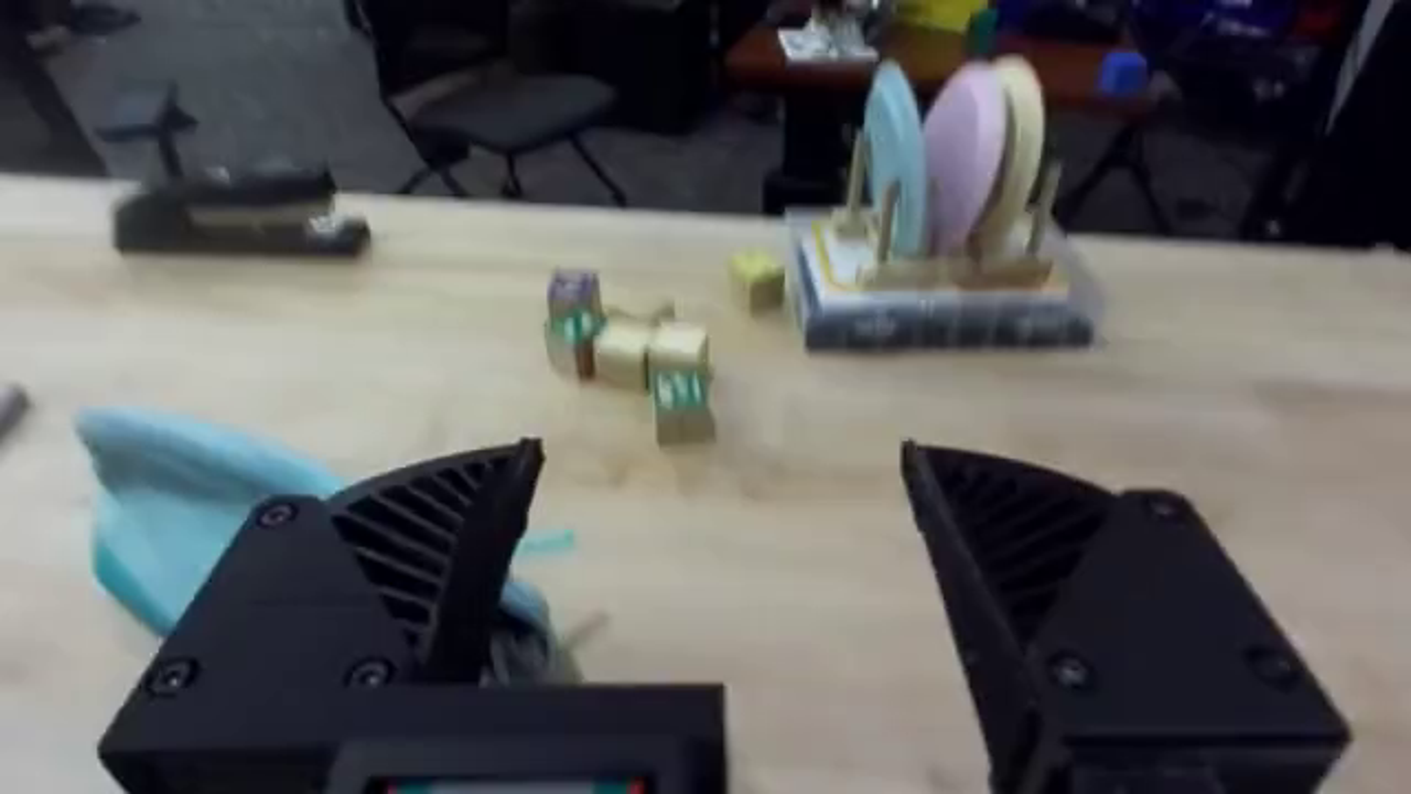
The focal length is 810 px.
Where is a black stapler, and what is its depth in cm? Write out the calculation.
Position in the image: (256, 210)
Edges: (118, 207), (331, 212)
Span in pixels = sqrt((331 - 118)^2 + (212 - 207)^2) = 213 px
True span ≈ 15.9 cm
Depth = focal length * true span / span in pixels = 810 * 15.9 / 213 = 60.5 cm
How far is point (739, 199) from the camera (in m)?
2.731
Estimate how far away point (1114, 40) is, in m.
1.421
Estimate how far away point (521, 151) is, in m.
1.919
